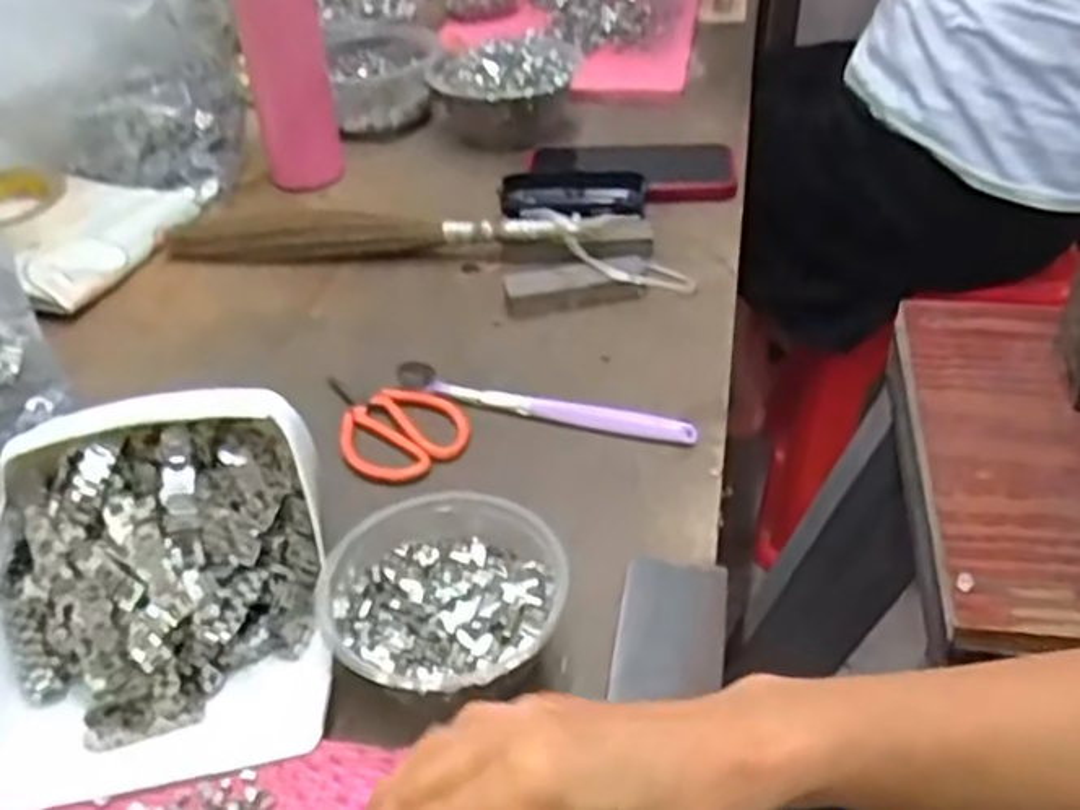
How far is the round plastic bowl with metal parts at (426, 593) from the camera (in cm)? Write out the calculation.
Edge pixels: (318, 591), (568, 591)
Actual size ≈ 11.0 cm
Size in the image = 568 − 318 = 250 px
Focal length ≈ 1020 px
Depth = focal length × actual size ÷ size in the image = 1020 × 11.0 ÷ 250 = 44.9 cm
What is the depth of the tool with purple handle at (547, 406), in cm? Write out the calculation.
Edge pixels: (396, 372), (697, 440)
Actual size ≈ 18.0 cm
Size in the image = √((697 − 396)² + (440 − 372)²) = 309 px
Depth = focal length × actual size ÷ size in the image = 1020 × 18.0 ÷ 309 = 59.4 cm
